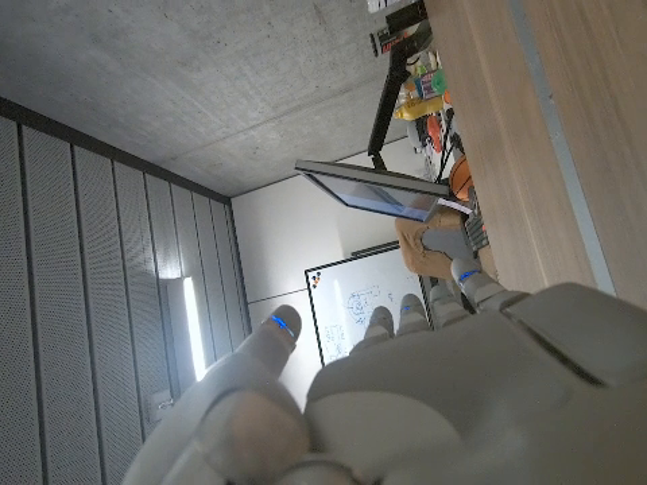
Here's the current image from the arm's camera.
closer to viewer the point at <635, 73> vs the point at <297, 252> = the point at <635, 73>
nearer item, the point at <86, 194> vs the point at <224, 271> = the point at <86, 194>
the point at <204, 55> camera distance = 1.30 m
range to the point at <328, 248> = 2.40 m
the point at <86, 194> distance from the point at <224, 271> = 1.03 m
